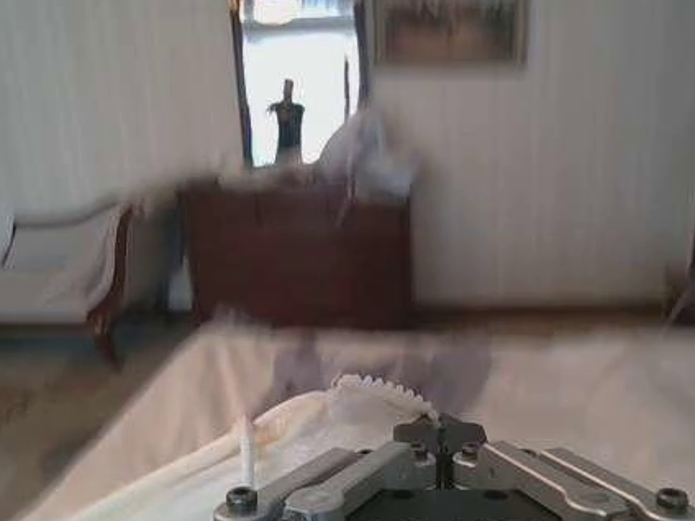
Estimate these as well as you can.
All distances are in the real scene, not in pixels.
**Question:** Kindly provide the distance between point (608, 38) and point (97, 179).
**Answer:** 10 ft

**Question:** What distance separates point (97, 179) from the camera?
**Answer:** 13 ft

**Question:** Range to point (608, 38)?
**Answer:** 11 ft

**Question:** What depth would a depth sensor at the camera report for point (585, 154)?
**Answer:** 11 ft

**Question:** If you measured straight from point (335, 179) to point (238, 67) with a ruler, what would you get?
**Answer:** 3 ft

